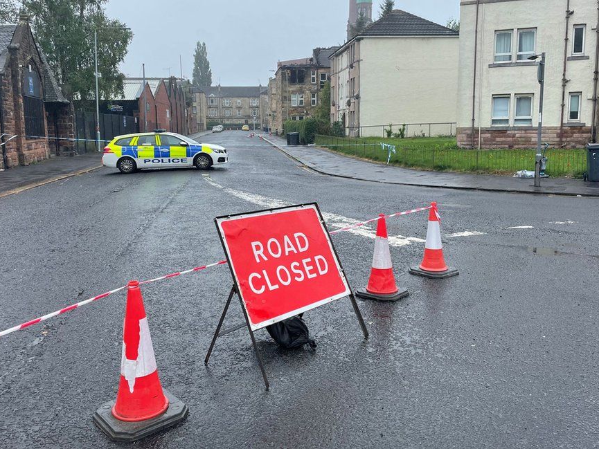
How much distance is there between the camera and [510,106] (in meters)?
29.6

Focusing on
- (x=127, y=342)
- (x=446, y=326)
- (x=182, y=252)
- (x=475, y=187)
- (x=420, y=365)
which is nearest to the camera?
(x=127, y=342)

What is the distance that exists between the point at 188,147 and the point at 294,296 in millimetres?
18912

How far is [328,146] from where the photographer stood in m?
39.7

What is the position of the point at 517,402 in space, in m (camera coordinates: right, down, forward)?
(1.48, 1.21, 3.94)

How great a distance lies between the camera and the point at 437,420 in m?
3.72

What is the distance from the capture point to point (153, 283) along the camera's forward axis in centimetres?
690

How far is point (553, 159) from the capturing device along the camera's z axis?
2141 cm

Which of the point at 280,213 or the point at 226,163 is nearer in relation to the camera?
the point at 280,213

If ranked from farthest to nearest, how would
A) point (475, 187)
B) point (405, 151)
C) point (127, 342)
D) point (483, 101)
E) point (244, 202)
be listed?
point (483, 101)
point (405, 151)
point (475, 187)
point (244, 202)
point (127, 342)

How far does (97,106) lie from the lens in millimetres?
35595

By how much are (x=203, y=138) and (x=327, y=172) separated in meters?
53.3

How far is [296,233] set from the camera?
16.4 ft

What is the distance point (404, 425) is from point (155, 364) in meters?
1.66

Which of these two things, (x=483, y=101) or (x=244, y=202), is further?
(x=483, y=101)

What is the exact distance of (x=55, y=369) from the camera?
4.56 meters

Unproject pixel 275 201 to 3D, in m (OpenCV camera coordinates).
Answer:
(-0.57, -0.55, 14.06)

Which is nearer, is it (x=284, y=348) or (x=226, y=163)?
(x=284, y=348)

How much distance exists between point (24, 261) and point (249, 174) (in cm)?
1377

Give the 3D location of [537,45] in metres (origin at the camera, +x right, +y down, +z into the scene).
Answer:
(11.83, -8.91, 28.82)

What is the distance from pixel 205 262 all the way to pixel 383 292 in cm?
272

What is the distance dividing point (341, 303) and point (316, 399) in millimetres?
2271

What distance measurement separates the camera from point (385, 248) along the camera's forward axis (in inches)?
243
